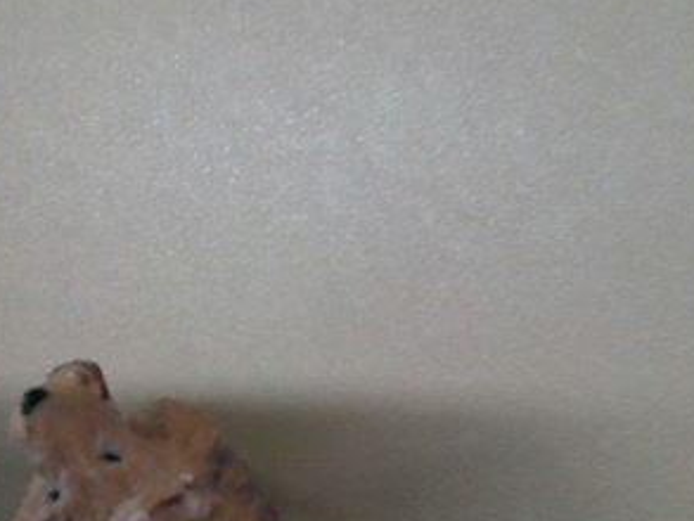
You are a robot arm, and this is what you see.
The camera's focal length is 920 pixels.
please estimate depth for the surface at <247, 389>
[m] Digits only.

0.177

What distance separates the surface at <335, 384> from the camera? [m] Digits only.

0.178

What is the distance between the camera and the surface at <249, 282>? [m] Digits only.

0.177

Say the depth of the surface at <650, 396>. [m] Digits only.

0.183

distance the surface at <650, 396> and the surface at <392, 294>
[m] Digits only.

0.054

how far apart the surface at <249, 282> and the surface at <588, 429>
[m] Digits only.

0.071

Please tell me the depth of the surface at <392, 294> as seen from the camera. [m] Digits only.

0.180

